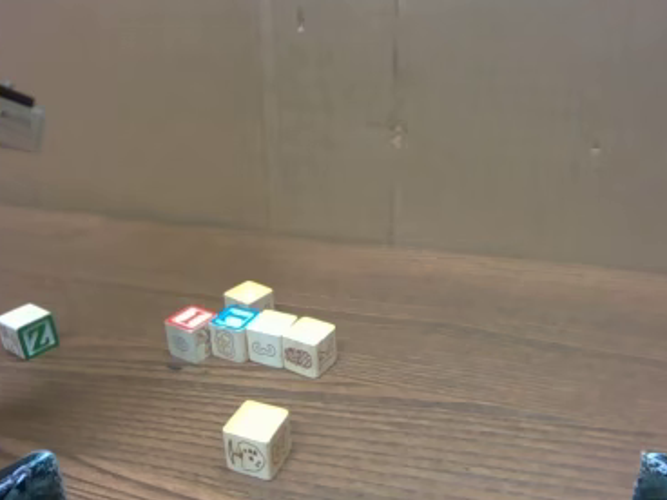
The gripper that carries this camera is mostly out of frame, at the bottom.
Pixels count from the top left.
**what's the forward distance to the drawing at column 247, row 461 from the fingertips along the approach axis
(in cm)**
19.3

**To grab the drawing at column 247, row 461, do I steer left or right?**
left

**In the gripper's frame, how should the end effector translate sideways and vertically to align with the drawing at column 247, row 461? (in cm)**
5.8 to the left; 17.3 down

